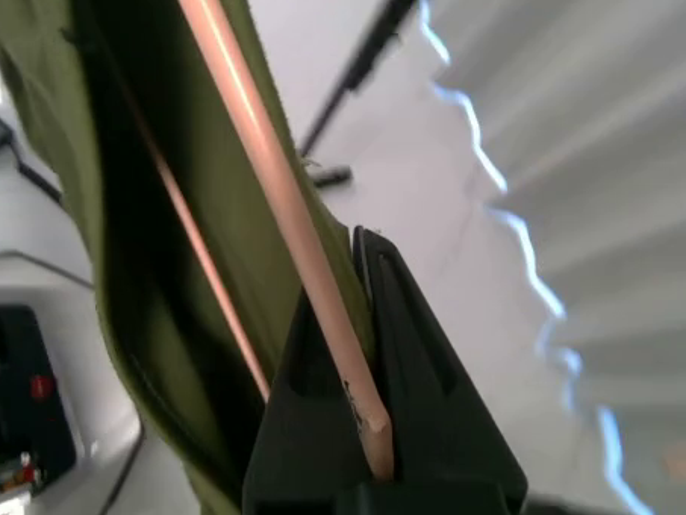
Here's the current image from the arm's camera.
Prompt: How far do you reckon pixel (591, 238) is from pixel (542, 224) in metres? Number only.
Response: 0.15

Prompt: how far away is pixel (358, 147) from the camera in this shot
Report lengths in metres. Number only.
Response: 1.34

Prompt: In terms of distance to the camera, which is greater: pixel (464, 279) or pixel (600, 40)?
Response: pixel (464, 279)

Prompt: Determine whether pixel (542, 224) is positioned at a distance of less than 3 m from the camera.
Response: yes

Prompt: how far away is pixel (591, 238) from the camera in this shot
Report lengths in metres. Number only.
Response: 1.25

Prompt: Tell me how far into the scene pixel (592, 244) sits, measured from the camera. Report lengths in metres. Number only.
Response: 1.25

